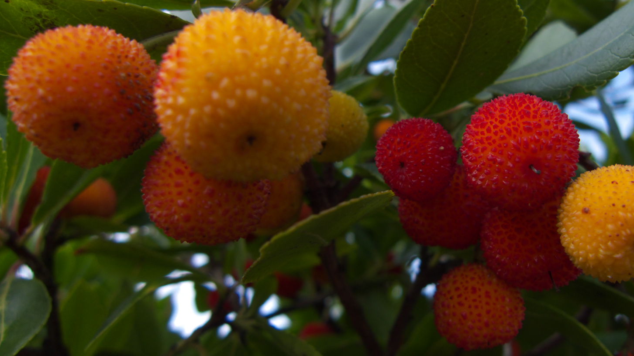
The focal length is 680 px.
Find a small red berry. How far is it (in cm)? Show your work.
Position in the image: (520, 150)
Opposite edges: (463, 135), (576, 166)
Span in the image = √((576 - 463)² + (166 - 135)²) = 117 px
Actual span ≈ 1.8 cm
Distance = focal length · actual span / span in the image = 680 · 1.8 / 117 = 10.5 cm
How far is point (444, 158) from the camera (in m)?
0.114
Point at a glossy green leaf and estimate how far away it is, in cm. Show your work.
Position in the image: (312, 234)
Opposite edges: (242, 277), (391, 191)
Span in the image = √((391 - 242)² + (277 - 191)²) = 172 px
Actual span ≈ 2.7 cm
Distance = focal length · actual span / span in the image = 680 · 2.7 / 172 = 10.7 cm
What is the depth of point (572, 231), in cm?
10.6
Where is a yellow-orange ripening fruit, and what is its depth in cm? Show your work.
Position in the image: (242, 96)
Opposite edges: (174, 41), (313, 154)
Span in the image = √((313 - 174)² + (154 - 41)²) = 179 px
Actual span ≈ 2.4 cm
Distance = focal length · actual span / span in the image = 680 · 2.4 / 179 = 9.1 cm
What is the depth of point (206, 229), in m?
0.103
